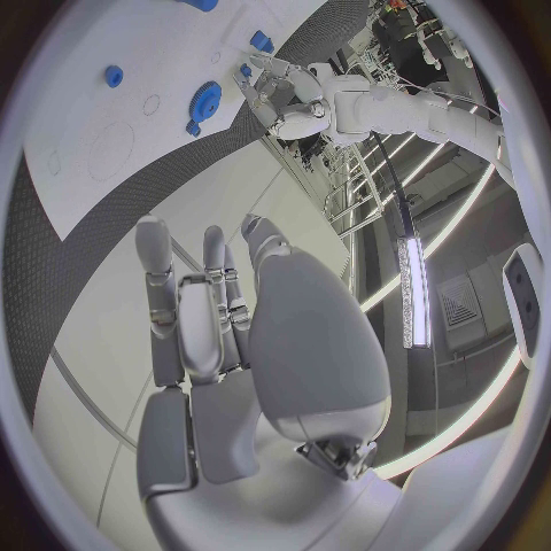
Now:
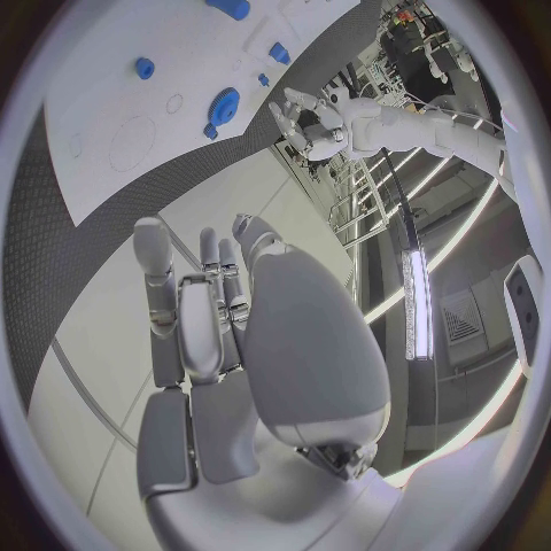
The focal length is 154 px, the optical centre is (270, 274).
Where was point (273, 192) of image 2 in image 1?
[266, 184]
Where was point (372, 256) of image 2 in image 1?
[368, 243]
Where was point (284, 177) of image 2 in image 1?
[276, 168]
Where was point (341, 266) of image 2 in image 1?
[338, 256]
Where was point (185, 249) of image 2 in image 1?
[180, 249]
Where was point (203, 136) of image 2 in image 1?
[186, 133]
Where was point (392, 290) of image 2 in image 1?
[388, 278]
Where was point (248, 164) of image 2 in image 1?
[239, 158]
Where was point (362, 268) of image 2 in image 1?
[358, 256]
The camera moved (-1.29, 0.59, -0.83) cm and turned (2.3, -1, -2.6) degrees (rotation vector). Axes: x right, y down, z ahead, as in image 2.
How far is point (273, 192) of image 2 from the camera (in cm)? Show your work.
In image 1: (266, 184)
Lens distortion: too large to triangulate
Estimated depth ~ 117.5 cm
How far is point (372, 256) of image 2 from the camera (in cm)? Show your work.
In image 1: (368, 243)
Lens distortion: too large to triangulate
Estimated depth ~ 252.3 cm
